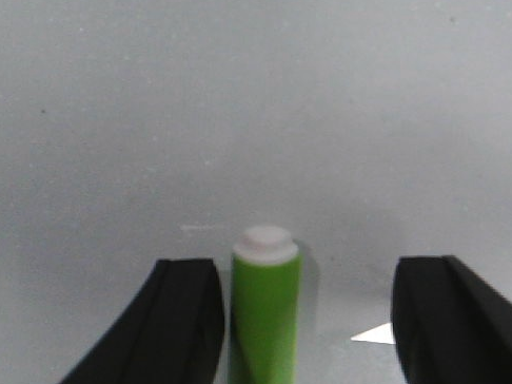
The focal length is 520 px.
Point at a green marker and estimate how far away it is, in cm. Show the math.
Location: (268, 260)
Edges: (230, 324), (296, 326)
Size in the image = sqrt((296 - 230)^2 + (326 - 324)^2) = 66 px
True size ≈ 1.5 cm
Distance = focal length * true size / size in the image = 520 * 1.5 / 66 = 11.8 cm
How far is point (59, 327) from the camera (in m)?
0.133
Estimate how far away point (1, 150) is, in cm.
12.7
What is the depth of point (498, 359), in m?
0.079
